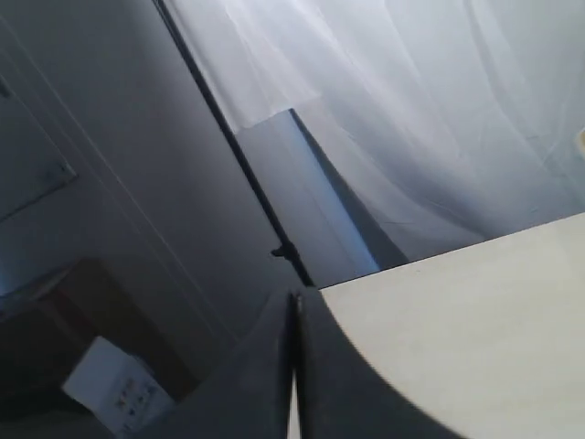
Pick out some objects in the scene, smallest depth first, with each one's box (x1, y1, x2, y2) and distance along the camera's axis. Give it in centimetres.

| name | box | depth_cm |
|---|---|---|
| white plastic curtain | [169, 0, 585, 260] | 86.2 |
| black metal pole | [153, 0, 314, 286] | 99.5 |
| brown cardboard box | [0, 261, 197, 419] | 126.6 |
| white box | [62, 337, 175, 438] | 130.4 |

